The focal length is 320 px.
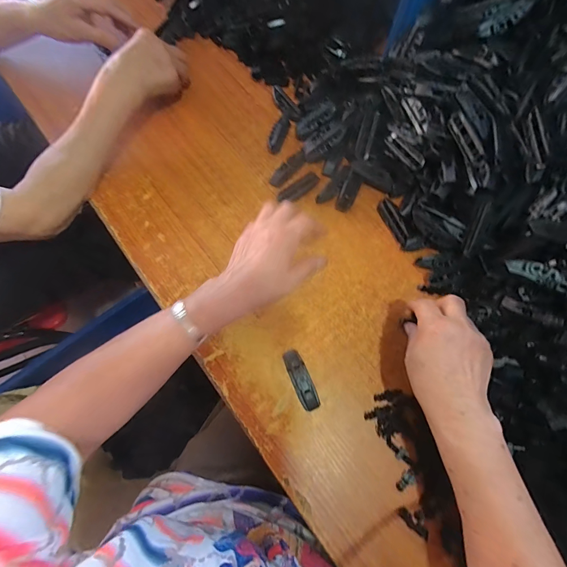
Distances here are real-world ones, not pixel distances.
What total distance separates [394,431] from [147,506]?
309 mm

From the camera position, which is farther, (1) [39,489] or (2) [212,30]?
(2) [212,30]

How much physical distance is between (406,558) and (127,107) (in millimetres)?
658

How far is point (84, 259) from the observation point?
1.969 feet

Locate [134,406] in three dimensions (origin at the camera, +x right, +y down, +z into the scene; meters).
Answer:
(-0.150, 0.123, 0.321)

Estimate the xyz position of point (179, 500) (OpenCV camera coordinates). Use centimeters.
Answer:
(-12.6, 26.2, 38.6)

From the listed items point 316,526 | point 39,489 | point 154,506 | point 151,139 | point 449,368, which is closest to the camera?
point 39,489

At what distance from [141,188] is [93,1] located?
0.304 m

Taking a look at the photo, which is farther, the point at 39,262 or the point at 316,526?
the point at 39,262

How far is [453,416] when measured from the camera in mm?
279

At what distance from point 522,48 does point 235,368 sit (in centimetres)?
53.7

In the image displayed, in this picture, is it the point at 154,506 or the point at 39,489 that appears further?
the point at 154,506

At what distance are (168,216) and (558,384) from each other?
19.68 inches

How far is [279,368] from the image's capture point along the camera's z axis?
15.73 inches

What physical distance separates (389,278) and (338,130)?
236 mm

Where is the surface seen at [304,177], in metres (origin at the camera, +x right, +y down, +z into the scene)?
(0.031, -0.160, 0.482)

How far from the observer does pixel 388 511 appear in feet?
1.148

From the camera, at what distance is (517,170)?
37.9cm

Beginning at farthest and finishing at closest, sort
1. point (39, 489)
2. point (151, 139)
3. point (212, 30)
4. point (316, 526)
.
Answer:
point (212, 30)
point (151, 139)
point (316, 526)
point (39, 489)

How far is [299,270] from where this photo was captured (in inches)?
13.77

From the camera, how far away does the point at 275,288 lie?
336 millimetres

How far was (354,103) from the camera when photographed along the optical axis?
0.488 metres

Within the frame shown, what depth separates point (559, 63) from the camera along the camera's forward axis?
382 mm
